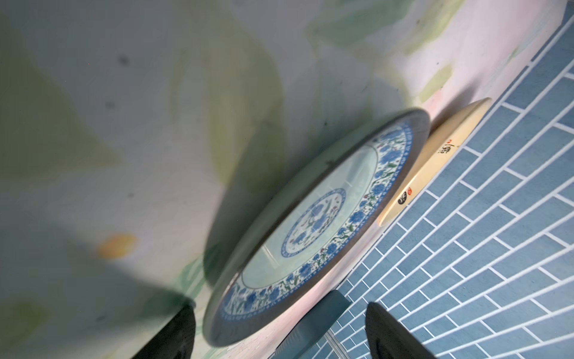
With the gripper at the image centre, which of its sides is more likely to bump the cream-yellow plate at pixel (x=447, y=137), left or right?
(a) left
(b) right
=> (b) right
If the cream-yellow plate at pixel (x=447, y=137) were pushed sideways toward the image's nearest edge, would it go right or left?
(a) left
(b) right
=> (b) right
